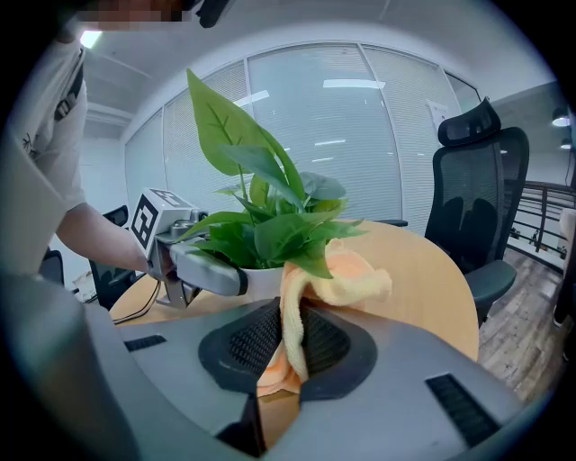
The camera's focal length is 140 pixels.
The spot at pixel (391,239) lies at roughly 36.9 cm from the camera.
The spot at pixel (269,275) appears at a camera distance of 11.4 cm.
From the viewpoint of this photo, the spot at pixel (214,245) is 11.3 cm away.
In this photo, of the spot at pixel (179,176) and the spot at pixel (259,289), the more distant one is the spot at pixel (179,176).
